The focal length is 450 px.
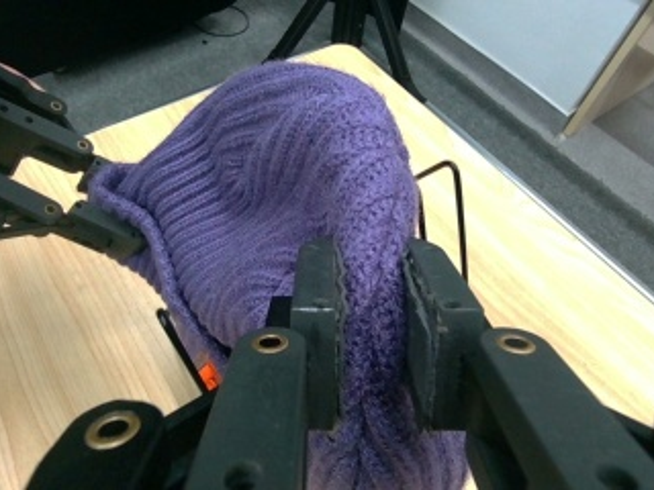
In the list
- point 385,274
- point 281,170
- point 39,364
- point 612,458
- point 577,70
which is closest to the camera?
point 612,458

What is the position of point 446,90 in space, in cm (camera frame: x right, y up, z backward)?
(40.1, 51.7, -148.0)

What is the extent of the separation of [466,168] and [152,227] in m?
0.35

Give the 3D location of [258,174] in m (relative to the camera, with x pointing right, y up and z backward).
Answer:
(-0.024, 0.025, -0.160)

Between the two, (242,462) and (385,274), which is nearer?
(242,462)

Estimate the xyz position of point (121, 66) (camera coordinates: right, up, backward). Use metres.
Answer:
(-0.659, 0.575, -1.423)

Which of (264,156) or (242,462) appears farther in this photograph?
(264,156)

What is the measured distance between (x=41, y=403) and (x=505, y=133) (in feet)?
4.54

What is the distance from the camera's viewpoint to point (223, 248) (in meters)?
0.17

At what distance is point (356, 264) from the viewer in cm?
9.5

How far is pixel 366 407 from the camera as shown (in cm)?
8.8

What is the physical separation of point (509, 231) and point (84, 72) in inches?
56.98

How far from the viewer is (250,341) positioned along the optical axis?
6.9cm

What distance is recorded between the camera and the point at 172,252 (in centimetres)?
19.8

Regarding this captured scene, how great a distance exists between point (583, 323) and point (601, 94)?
116.0 centimetres

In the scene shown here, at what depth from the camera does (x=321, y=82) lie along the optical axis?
5.61 inches

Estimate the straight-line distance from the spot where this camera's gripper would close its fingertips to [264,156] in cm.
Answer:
6.2

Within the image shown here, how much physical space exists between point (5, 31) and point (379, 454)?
1.49 metres

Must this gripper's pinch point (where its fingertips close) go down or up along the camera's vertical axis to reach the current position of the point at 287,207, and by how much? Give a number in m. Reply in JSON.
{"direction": "up", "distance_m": 0.019}

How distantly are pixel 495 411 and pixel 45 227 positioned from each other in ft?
0.66

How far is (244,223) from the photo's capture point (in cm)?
17.2

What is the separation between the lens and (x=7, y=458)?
29.1cm

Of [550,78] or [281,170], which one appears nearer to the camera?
[281,170]

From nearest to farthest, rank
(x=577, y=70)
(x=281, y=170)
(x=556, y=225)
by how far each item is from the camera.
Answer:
(x=281, y=170) < (x=556, y=225) < (x=577, y=70)

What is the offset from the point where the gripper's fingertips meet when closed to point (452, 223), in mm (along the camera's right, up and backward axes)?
(110, 27, -311)

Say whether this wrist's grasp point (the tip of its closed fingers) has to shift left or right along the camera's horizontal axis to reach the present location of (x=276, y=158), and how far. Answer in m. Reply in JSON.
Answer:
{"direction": "left", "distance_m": 0.026}

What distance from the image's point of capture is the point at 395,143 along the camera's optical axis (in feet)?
0.42
